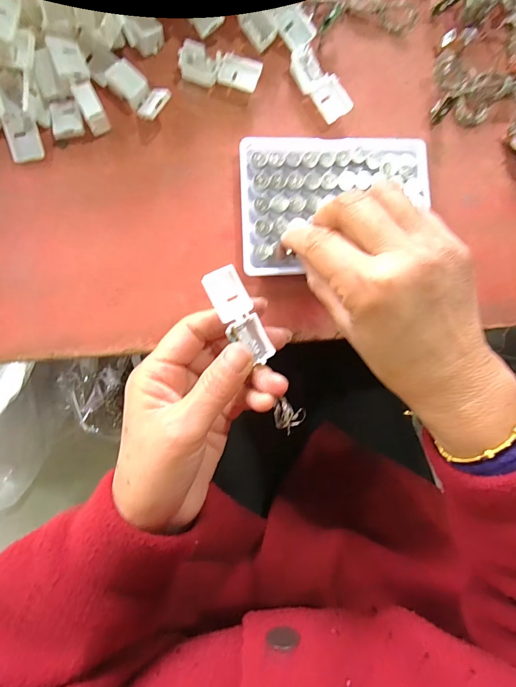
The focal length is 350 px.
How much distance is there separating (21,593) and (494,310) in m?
0.338

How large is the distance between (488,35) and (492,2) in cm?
1.9

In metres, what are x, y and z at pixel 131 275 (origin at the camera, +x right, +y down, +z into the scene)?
(-0.085, -0.046, 0.238)

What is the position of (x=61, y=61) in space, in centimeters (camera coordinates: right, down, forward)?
(-12.4, -17.9, 22.3)

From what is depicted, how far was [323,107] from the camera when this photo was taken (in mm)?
250

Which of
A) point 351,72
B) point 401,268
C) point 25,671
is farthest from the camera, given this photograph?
point 351,72

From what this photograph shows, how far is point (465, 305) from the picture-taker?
17.5cm

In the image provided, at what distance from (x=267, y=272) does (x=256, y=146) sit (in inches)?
3.41

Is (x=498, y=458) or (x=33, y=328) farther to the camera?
(x=33, y=328)

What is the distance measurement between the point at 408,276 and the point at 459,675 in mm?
214

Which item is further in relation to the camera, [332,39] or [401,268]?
[332,39]

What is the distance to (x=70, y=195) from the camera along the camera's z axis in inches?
9.44

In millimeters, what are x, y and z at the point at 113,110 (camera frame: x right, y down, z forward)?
(-100, -161, 244)

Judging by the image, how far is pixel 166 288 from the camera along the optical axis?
0.781ft

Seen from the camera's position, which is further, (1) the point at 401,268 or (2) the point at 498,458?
(2) the point at 498,458

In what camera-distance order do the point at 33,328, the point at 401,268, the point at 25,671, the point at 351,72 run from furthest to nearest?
the point at 351,72 → the point at 33,328 → the point at 25,671 → the point at 401,268

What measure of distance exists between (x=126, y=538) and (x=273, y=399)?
10.3 cm

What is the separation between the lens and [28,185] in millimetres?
238

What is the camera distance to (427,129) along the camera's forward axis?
26.1 cm

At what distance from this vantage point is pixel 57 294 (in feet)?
0.770

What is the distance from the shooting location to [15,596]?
0.186 metres

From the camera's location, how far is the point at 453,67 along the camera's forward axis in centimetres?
25.8

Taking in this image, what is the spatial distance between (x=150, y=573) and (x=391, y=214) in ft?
0.760
